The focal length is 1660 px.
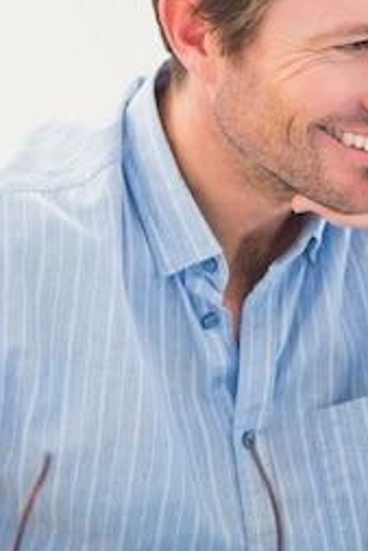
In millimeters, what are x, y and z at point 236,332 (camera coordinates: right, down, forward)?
(48, 52, 1522)

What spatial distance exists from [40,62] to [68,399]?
3.97 feet

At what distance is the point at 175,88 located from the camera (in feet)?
5.43

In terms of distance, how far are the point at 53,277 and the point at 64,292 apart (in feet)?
0.05

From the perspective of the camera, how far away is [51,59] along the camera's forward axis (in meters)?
2.58

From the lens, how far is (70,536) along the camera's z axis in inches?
58.1

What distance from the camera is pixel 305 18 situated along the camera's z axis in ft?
4.87

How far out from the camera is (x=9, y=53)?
2558 millimetres

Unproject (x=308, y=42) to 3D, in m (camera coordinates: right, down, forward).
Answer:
(0.11, -0.21, 1.50)

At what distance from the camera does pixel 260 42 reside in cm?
153

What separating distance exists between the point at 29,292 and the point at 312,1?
14.1 inches

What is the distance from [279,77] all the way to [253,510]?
40cm

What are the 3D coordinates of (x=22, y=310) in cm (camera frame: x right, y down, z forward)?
(-14, 3, 144)

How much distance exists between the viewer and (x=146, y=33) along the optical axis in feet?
8.56

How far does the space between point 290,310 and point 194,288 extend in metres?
0.10

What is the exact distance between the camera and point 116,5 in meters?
2.59

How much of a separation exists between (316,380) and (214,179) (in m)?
0.21

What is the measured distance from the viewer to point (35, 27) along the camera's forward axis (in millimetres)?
2566
